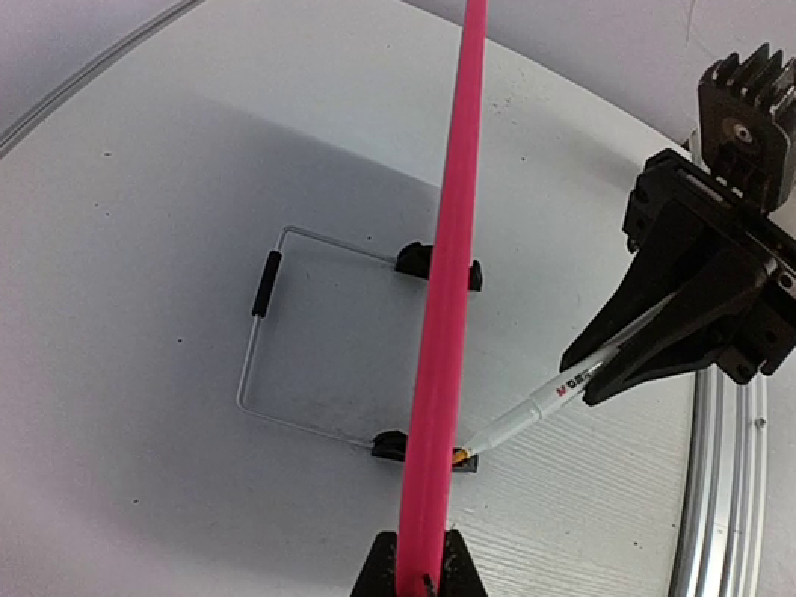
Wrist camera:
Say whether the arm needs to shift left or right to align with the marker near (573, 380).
right
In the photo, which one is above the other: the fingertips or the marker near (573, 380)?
the marker near (573, 380)
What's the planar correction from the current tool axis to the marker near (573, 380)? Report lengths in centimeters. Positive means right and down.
(5.4, 2.0)
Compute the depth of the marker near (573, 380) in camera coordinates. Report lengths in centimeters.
17.9
